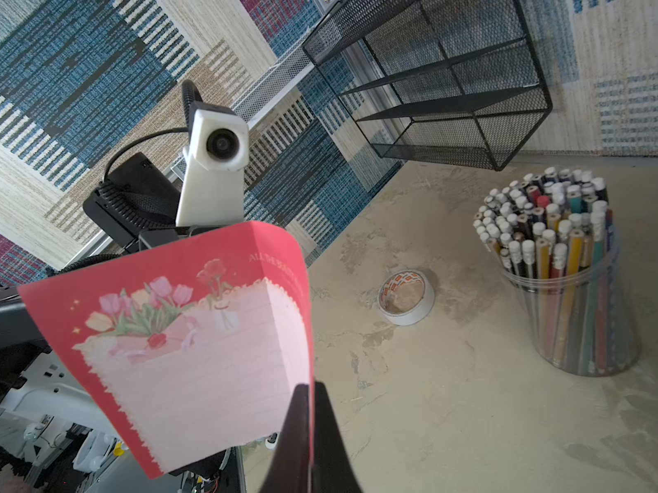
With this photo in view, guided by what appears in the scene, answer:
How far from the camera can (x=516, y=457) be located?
286 mm

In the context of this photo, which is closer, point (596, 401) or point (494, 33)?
point (596, 401)

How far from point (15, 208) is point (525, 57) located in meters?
0.938

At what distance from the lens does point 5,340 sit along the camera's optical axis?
0.268 m

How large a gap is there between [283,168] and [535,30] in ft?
1.715

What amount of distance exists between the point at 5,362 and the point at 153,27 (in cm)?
59.3

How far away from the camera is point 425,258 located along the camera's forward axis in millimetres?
518

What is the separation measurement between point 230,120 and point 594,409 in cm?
39.1

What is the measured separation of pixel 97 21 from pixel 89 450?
3.493ft

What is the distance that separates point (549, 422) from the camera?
0.288 meters

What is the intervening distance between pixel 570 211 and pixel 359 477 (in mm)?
354

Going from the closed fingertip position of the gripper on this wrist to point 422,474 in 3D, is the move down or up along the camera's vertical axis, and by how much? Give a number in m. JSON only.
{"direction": "down", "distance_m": 0.188}

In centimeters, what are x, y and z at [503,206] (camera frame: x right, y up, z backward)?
(14.3, 3.2, -24.2)

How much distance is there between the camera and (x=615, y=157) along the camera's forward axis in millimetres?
441

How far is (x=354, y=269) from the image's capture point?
62.4 centimetres

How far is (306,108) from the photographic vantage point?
70.2cm

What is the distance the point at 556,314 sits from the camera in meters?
0.252

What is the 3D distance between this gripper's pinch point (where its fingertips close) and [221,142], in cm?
16.2

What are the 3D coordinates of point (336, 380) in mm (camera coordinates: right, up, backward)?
(10, -207, -466)

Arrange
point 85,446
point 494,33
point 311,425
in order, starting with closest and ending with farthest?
1. point 311,425
2. point 494,33
3. point 85,446

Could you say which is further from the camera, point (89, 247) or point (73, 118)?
point (89, 247)

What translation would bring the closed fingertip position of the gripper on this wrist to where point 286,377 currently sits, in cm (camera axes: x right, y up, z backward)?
(-1.8, -2.4, -7.2)

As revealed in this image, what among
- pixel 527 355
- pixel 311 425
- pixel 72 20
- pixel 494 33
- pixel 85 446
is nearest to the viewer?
pixel 311 425

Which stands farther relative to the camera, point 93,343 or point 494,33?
point 494,33

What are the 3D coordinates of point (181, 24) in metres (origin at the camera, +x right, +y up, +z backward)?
(-0.308, 0.432, -0.549)

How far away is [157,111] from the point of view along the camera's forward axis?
1.881ft

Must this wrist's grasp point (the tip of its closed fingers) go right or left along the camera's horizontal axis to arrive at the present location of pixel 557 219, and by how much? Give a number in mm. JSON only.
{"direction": "right", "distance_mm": 162}
